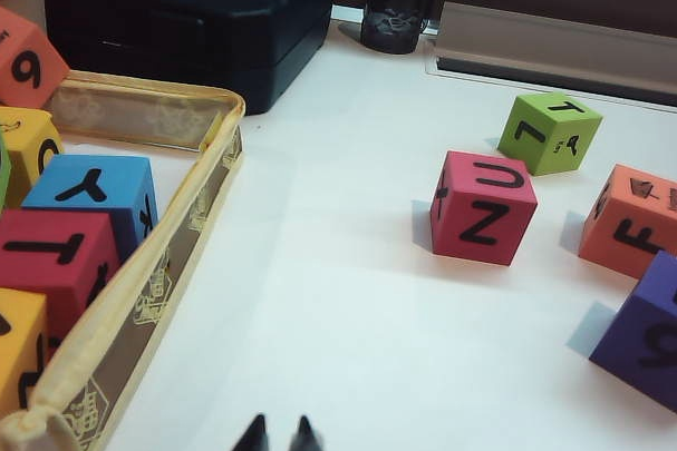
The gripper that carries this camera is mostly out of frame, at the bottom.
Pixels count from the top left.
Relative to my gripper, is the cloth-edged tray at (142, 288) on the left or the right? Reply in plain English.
To grasp the cloth-edged tray at (142, 288), the jaws have to slide left.

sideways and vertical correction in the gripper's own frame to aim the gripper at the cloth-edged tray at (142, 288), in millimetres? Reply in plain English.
The sideways and vertical offset from the gripper's axis to the cloth-edged tray at (142, 288) is 71 mm left and 44 mm down.

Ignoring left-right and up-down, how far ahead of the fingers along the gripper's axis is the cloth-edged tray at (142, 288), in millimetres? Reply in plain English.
Measured along the approach axis, the fingertips are short of the cloth-edged tray at (142, 288) by 109 mm.

